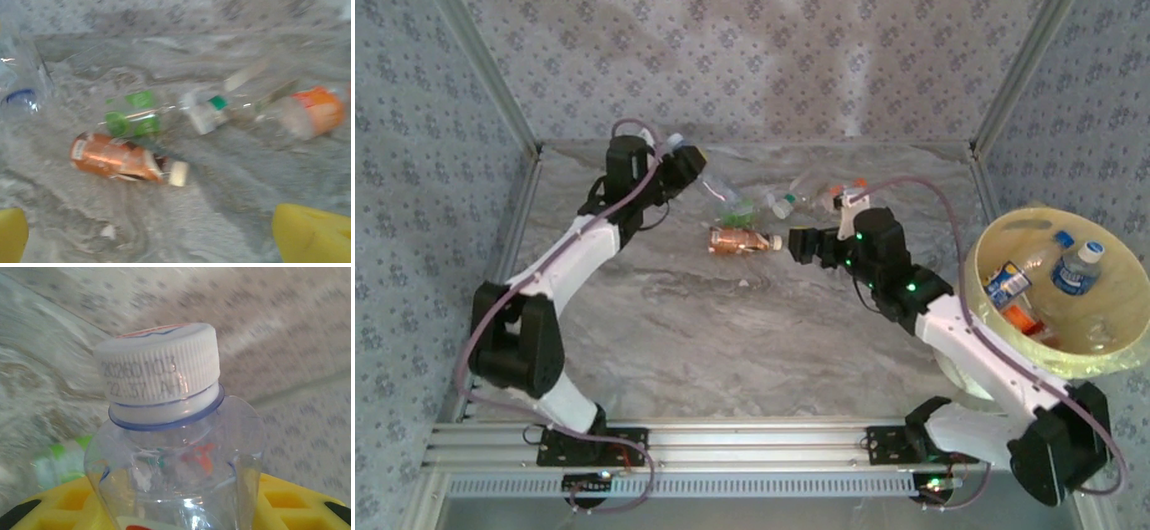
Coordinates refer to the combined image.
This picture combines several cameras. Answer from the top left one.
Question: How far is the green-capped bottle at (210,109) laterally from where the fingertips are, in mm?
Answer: right 87

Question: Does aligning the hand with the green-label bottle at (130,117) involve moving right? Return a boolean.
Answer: false

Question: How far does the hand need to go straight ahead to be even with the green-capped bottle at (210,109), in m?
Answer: 0.248

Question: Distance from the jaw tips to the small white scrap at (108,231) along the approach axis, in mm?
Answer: 170

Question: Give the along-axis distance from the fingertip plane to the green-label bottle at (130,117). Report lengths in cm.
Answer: 27.0

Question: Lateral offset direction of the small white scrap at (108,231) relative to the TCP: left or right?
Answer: left

